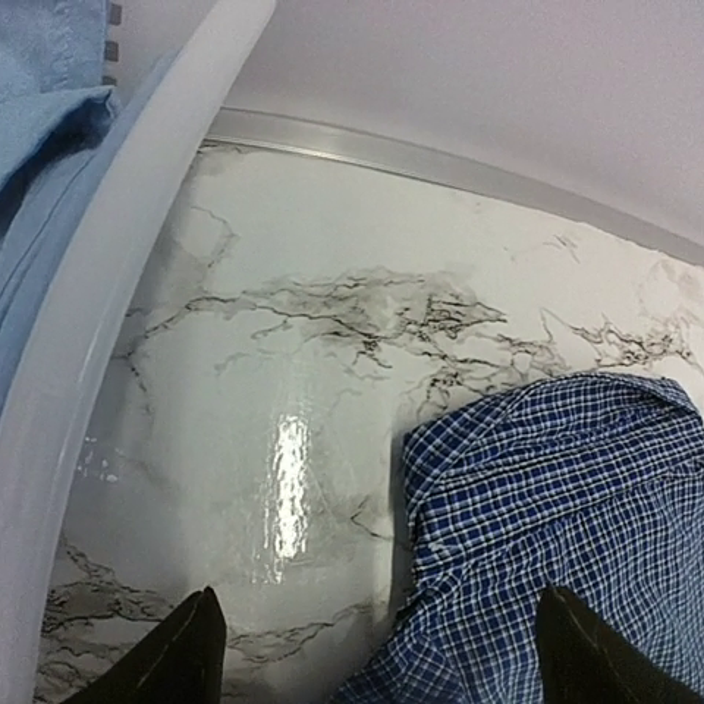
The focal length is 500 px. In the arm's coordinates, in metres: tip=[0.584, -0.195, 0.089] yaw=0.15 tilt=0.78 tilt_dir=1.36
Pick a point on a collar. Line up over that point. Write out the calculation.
Collar: pixel (558, 442)
Going straight down, the gripper lands at: (309, 572)
Offset right in the image ≈ 0.102 m
Offset up in the image ≈ 0.047 m
Image right, in the arm's axes = (cos(yaw), sin(yaw)) = (cos(0.15), sin(0.15)) = (0.989, 0.149)
Image up, in the arm's axes = (-sin(yaw), cos(yaw)) = (-0.149, 0.989)
Move = offset right · image right + offset up · image up = 0.102 · (0.989, 0.149) + 0.047 · (-0.149, 0.989) = (0.094, 0.062) m
New position = tip + move = (0.584, -0.195) + (0.094, 0.062) = (0.678, -0.133) m
Distance to move = √(0.094² + 0.062²) = 0.113 m
Already lined up (within 0.02 m)? 0.113 ≥ 0.02, so no
